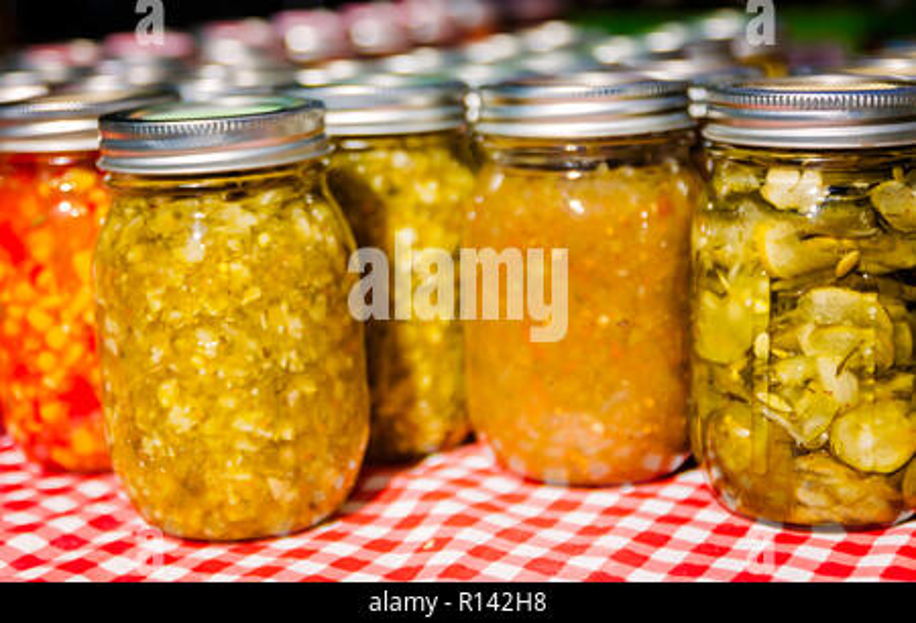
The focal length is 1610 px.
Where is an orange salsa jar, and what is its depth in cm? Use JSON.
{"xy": [607, 279], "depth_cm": 51.7}
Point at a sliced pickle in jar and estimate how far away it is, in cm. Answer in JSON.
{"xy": [839, 493], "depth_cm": 48.7}
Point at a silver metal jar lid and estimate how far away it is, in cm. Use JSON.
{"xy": [212, 135], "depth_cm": 47.9}
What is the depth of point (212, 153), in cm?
48.0
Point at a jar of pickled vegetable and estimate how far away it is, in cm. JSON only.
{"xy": [226, 320], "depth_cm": 48.5}
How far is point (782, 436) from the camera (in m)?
0.49
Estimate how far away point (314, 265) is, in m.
0.50
